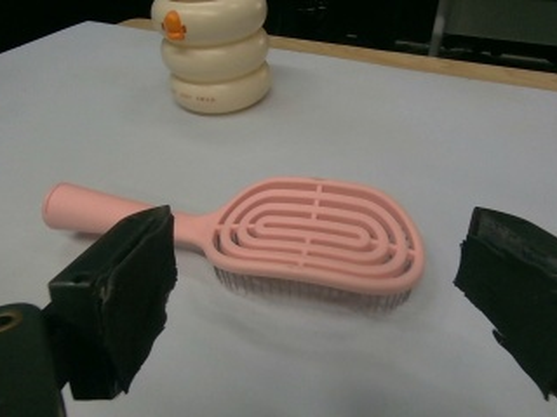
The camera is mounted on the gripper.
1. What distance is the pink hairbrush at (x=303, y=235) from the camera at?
Approx. 20.1 centimeters.
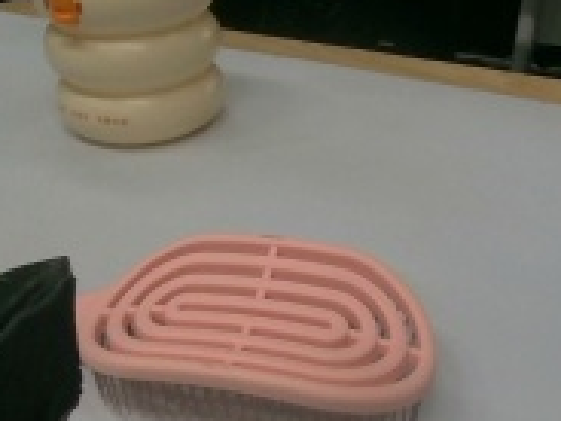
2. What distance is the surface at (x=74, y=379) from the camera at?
Approx. 8.9 centimeters.
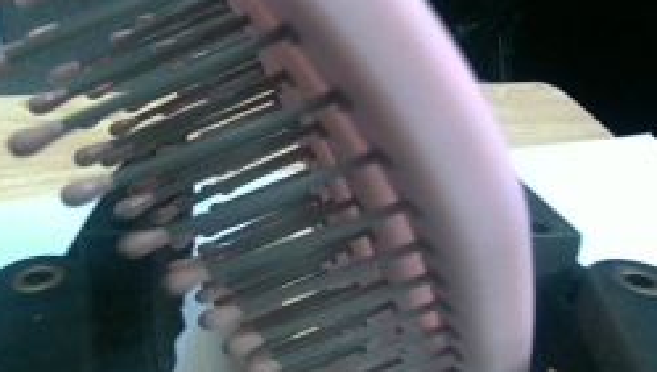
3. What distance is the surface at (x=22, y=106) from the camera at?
Approx. 29.9 centimeters.
